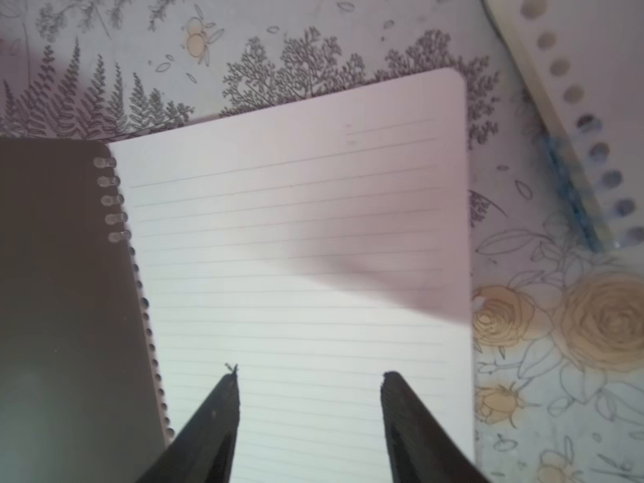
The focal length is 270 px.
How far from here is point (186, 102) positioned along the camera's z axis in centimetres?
13.5

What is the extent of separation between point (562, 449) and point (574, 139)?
12.5cm

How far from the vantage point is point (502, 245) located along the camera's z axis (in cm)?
11.8

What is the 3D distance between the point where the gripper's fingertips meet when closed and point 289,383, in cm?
6.3

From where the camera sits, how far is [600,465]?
127mm

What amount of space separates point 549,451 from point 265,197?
0.172 metres

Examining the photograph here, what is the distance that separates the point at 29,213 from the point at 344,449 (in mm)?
191

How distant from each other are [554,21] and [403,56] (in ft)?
0.169

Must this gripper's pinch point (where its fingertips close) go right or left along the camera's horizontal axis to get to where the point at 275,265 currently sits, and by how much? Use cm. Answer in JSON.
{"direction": "left", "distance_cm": 2.0}

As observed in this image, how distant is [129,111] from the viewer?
0.143 m

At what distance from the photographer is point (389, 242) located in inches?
4.98

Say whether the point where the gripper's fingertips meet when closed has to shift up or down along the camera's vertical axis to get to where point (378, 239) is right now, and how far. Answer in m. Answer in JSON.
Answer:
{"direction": "up", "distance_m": 0.050}

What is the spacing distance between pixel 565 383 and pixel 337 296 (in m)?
0.103

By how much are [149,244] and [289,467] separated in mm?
149

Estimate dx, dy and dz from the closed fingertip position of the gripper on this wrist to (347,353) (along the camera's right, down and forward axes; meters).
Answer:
(0.017, 0.005, 0.045)

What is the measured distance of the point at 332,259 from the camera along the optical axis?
0.134 metres

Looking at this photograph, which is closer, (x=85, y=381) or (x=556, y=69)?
(x=556, y=69)

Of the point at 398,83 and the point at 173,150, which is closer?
the point at 398,83

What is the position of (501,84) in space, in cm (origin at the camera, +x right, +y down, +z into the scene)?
(6.9, -5.7, 10.7)

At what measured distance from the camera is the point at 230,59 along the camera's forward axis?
126 mm

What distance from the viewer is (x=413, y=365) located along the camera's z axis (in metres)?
0.136

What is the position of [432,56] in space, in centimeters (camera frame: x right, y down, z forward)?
(4.4, -6.9, 11.0)

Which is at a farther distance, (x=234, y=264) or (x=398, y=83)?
(x=234, y=264)

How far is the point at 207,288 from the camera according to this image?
152mm

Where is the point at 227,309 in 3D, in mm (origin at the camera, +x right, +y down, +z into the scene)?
(-54, 36, 152)
